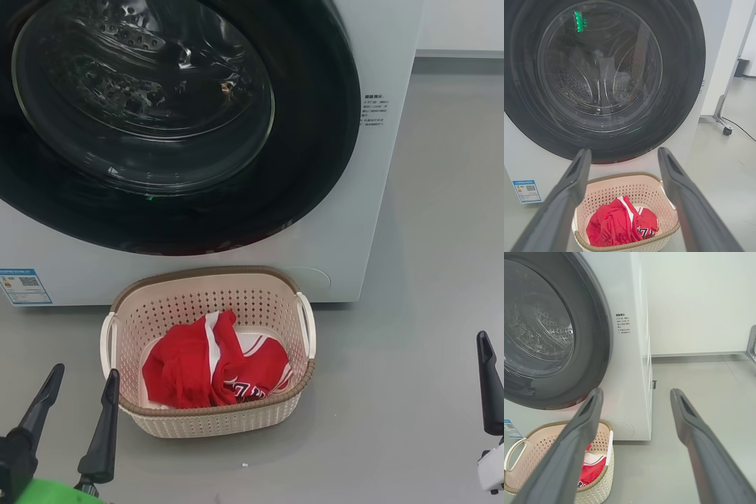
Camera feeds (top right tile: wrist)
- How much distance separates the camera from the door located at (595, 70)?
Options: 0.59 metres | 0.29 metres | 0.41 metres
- 0.41 metres
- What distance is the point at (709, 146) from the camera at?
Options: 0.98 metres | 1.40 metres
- 0.98 metres
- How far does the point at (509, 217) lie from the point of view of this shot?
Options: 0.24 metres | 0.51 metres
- 0.51 metres
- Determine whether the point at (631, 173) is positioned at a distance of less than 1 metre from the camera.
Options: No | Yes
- Yes
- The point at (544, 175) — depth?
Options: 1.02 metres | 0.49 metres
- 0.49 metres
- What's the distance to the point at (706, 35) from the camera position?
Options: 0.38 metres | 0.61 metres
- 0.38 metres
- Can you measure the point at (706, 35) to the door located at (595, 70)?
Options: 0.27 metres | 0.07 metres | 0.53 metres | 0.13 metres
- 0.27 metres
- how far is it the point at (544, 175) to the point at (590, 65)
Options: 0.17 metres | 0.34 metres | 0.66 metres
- 0.34 metres
